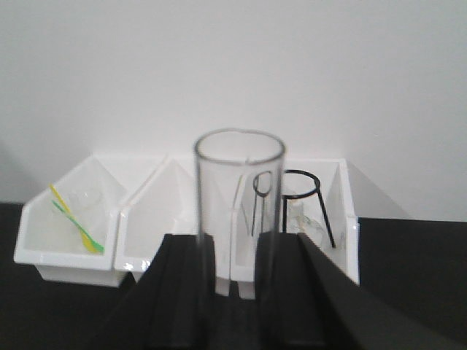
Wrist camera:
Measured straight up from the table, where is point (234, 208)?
around 12.5 in
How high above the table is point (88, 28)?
around 13.4 in
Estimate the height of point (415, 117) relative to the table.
around 7.1 in
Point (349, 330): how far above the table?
around 12.5 in
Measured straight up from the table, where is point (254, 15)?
around 13.4 in
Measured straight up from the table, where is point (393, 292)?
around 0.0 in
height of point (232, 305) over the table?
around 11.6 in
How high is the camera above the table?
around 14.7 in
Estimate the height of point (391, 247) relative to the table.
around 0.0 in
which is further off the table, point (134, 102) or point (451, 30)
point (451, 30)
